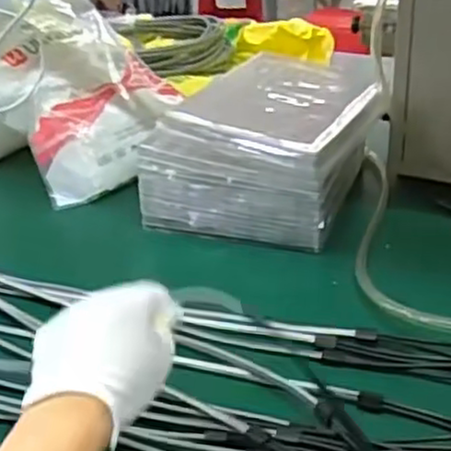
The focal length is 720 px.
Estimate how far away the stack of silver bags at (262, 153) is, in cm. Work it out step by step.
Endpoints: (138, 153), (363, 153)
Real span ≈ 28.3 cm
Span in the image = 363 − 138 = 225 px
Depth = focal length × real span ÷ span in the image = 720 × 28.3 ÷ 225 = 90.6 cm
